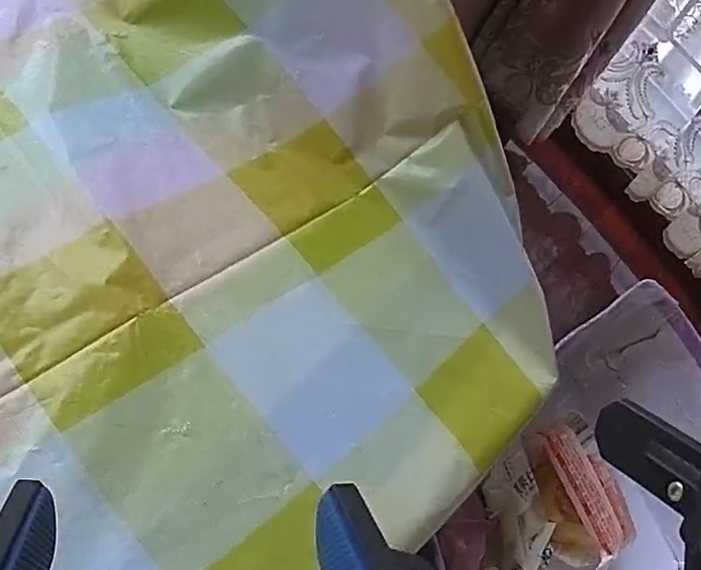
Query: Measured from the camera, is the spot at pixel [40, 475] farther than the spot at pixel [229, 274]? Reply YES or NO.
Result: NO.
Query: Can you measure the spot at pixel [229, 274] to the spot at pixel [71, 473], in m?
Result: 0.090 metres.
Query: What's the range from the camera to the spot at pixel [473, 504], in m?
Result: 0.329 metres.
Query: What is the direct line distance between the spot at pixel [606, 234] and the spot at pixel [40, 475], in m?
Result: 1.847 metres.
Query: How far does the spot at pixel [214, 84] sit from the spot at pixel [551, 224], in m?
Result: 1.646 metres.
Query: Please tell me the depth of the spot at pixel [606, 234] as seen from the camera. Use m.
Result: 1.767 metres.
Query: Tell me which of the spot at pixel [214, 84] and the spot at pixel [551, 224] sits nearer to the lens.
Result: The spot at pixel [214, 84].
